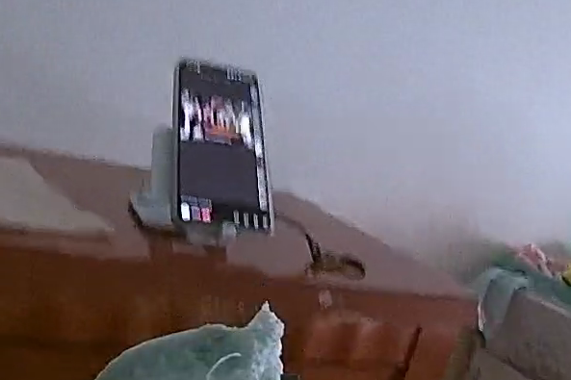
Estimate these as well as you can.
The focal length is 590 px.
farther item, the phone seen at column 222, row 162 vs the nightstand seen at column 90, row 291: The phone.
line length the nightstand seen at column 90, row 291 to the phone seen at column 222, row 162: 14.8 centimeters.
the phone seen at column 222, row 162 measured width: 7.4 centimeters.
